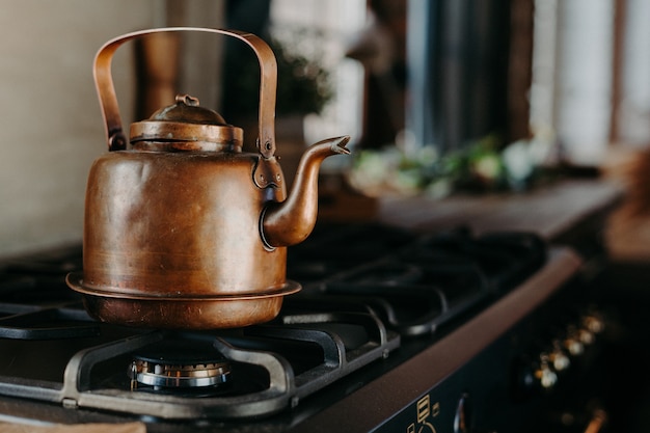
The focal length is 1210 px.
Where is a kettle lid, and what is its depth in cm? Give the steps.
Location: (186, 129)
Edges: (131, 128), (243, 132)
Apparent size = sqrt((243 - 131)^2 + (132 - 128)^2) = 112 px
Real size: about 10.8 cm
Depth = focal length * real size / apparent size = 1210 * 10.8 / 112 = 116.7 cm
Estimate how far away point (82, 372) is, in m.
1.04
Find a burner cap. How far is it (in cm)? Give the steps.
Location: (179, 366)
Edges: (129, 367), (229, 364)
Apparent size = sqrt((229 - 129)^2 + (367 - 364)^2) = 100 px
Real size: about 9.1 cm
Depth = focal length * real size / apparent size = 1210 * 9.1 / 100 = 110.1 cm
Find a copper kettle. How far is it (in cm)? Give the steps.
Location: (193, 212)
Edges: (158, 326), (243, 33)
Apparent size = sqrt((243 - 158)^2 + (326 - 33)^2) = 305 px
Real size: about 28.6 cm
Depth = focal length * real size / apparent size = 1210 * 28.6 / 305 = 113.5 cm
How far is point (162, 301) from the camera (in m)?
1.11
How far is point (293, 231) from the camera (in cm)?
115.2
